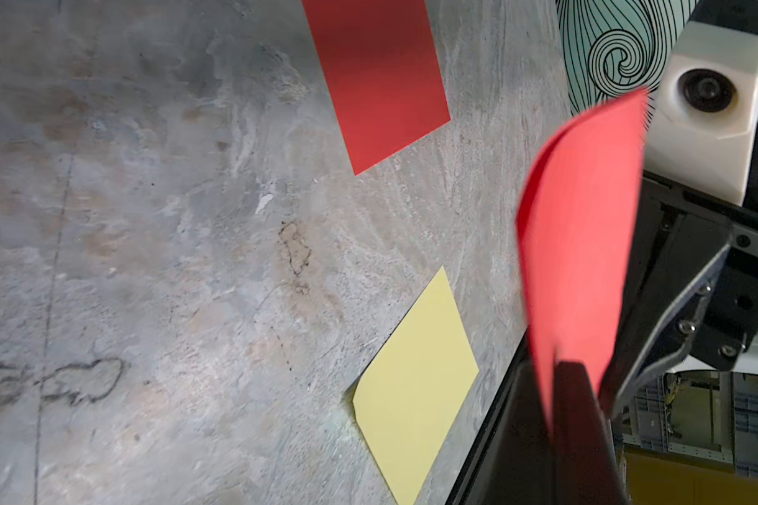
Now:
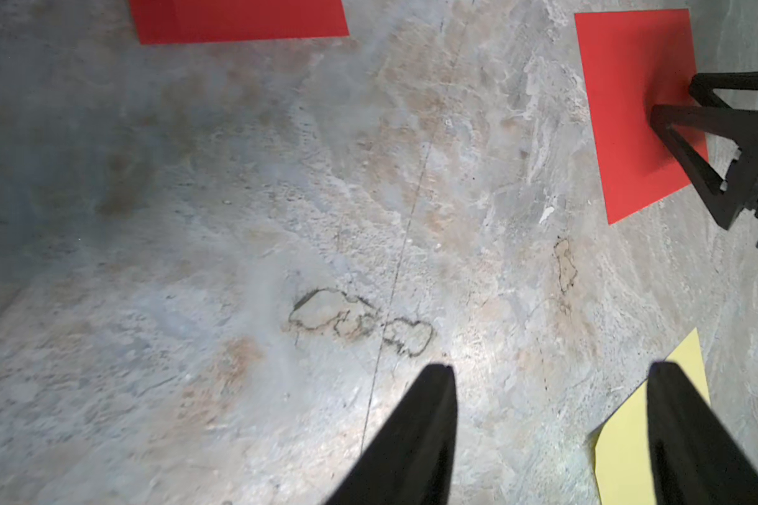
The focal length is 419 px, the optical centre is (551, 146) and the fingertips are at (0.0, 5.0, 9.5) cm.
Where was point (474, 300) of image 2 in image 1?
[180, 314]
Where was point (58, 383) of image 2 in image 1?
out of view
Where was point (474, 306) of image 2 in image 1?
[181, 320]
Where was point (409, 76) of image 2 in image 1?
[11, 74]
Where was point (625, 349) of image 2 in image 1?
[374, 305]
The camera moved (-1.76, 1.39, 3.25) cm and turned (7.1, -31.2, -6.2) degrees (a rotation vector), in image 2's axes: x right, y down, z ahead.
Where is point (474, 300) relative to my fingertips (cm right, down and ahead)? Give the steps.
Same point in image 1: (180, 314)
Lens distortion: small
With the camera's turn undone = (180, 314) rotated by (-7.1, 31.2, 6.2) degrees = (453, 304)
Parallax in x = 453 - 474 = -21 px
Pixels from centre = 453 - 551 = -98 px
Depth = (focal length * move right - pixels from centre * move ahead) / parallax = (419 * (-1.76) - (-98) * 3.25) / (-21) = (-737.44 - (-318.5)) / (-21) = -418.94 / (-21) = 19.9 cm
Right of the camera: about -3.6 cm
Down from the camera: about 6.9 cm
From the fingertips = (right, down, depth) - fingertips = (-3.6, 6.9, 19.9) - (0.0, 5.0, 9.5) = (-3.6, 1.9, 10.4) cm
If I closed now, would that point be between the fingertips? no
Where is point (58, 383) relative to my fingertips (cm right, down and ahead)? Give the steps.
Same point in image 1: out of view, so can't triangulate
Depth by eye: about 11.6 cm
Right of the camera: about -13.7 cm
Down from the camera: about 6.2 cm
From the fingertips = (right, down, depth) - fingertips = (-13.7, 6.2, 11.6) - (0.0, 5.0, 9.5) = (-13.7, 1.2, 2.1) cm
If I closed now, would that point be between the fingertips? no
